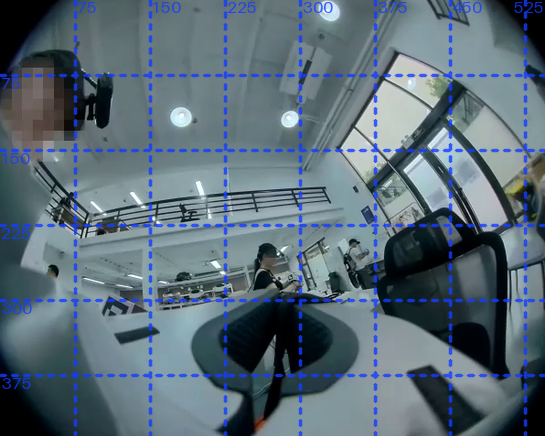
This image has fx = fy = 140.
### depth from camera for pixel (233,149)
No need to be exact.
4.7 metres

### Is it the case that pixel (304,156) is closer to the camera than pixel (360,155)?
no

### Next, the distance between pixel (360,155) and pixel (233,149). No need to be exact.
4.3 metres

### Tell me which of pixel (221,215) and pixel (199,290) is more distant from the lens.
pixel (221,215)

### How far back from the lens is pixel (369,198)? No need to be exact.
3.3 metres

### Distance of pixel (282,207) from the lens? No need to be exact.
4.1 metres

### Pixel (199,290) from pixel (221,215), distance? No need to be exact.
1.9 metres

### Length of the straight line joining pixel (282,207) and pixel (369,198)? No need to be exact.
2.5 metres

